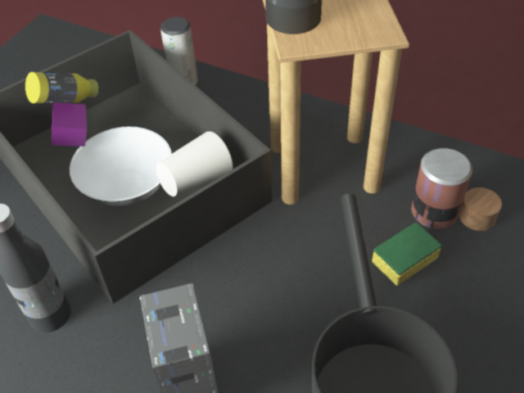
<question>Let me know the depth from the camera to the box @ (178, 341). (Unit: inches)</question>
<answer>29.2 in</answer>
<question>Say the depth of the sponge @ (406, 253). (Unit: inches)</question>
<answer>38.3 in</answer>
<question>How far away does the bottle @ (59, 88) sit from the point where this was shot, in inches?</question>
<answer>42.5 in</answer>
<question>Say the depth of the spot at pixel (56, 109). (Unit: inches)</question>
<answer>43.1 in</answer>
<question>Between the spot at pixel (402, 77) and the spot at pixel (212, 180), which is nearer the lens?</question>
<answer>the spot at pixel (212, 180)</answer>
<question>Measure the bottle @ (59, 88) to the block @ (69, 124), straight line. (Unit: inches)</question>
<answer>2.5 in</answer>
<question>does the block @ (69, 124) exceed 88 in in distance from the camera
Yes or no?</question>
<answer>no</answer>
